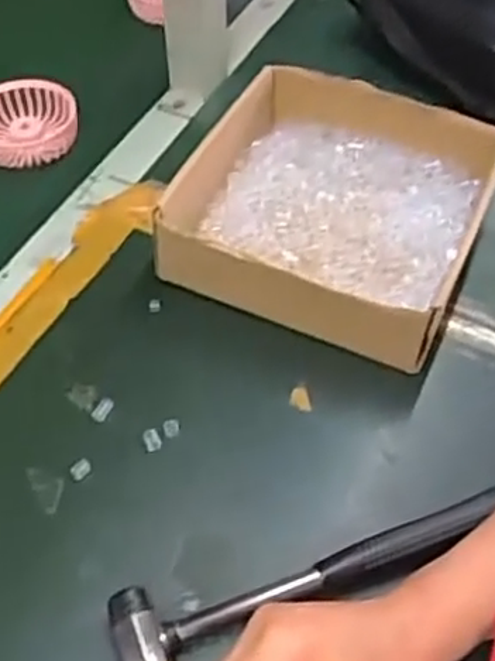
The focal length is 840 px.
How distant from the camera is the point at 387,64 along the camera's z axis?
74.9 centimetres

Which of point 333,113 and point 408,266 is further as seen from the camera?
point 333,113

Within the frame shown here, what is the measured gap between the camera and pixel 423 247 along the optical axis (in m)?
0.610

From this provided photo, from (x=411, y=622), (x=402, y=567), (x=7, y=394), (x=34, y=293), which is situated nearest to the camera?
(x=411, y=622)

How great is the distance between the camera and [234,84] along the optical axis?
0.763 metres

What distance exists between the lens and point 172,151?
0.706 meters

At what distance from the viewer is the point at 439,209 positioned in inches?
24.90

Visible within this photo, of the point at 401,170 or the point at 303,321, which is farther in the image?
the point at 401,170

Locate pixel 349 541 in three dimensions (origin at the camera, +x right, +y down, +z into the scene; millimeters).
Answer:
(58, 120, 486)

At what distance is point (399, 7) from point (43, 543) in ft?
1.856

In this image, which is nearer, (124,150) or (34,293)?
(34,293)

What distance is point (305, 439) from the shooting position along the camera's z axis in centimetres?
54.2

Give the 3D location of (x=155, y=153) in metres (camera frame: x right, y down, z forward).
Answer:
(-0.077, -0.149, 0.707)

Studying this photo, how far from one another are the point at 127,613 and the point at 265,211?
1.032 ft

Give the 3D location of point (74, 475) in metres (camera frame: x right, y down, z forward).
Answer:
(-0.104, 0.087, 0.520)

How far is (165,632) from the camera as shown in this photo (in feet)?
1.483

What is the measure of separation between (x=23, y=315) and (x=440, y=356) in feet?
0.951

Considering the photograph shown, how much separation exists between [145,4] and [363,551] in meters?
0.603

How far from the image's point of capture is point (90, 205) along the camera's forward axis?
2.190 feet

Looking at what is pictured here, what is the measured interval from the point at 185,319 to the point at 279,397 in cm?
9.0

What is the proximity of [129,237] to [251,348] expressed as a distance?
0.135 metres

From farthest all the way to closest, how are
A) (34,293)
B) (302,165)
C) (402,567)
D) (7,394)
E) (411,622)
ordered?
(302,165) → (34,293) → (7,394) → (402,567) → (411,622)

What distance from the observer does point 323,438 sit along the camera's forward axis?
1.780 ft
